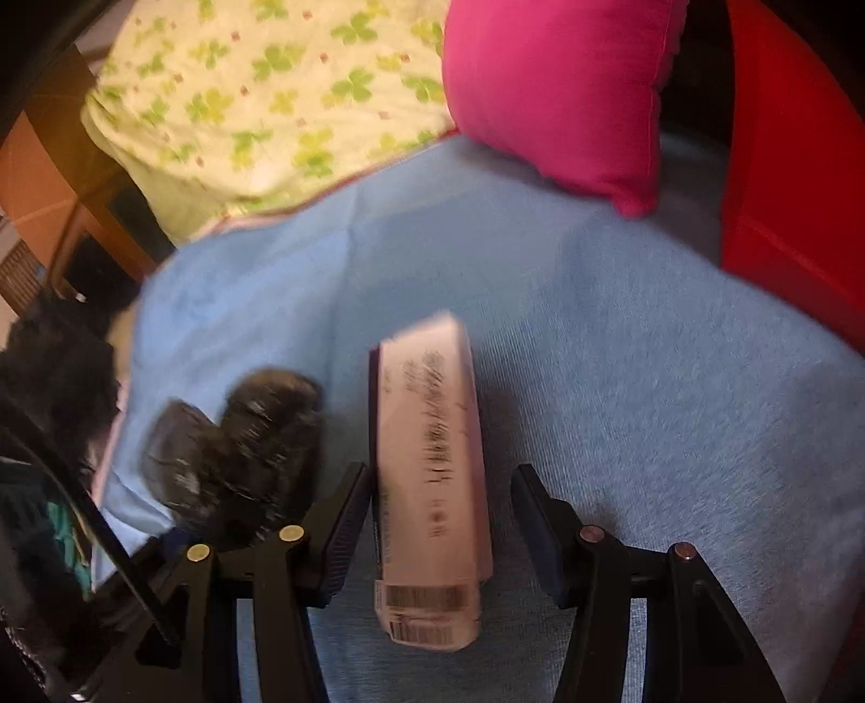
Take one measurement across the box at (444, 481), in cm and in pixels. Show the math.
Actual size ≈ 3.8 cm
Edge pixels: (376, 483), (485, 481)
Size in pixels = √((485 - 376)² + (483 - 481)²) = 109 px
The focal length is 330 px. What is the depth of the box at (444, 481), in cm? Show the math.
Distance from the camera = focal length · actual size / size in pixels = 330 · 3.8 / 109 = 11.5 cm
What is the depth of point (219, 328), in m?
0.333
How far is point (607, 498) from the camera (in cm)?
10.9
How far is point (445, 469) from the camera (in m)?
0.106
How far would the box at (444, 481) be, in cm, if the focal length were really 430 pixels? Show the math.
Distance from the camera = focal length · actual size / size in pixels = 430 · 3.8 / 109 = 15.0 cm
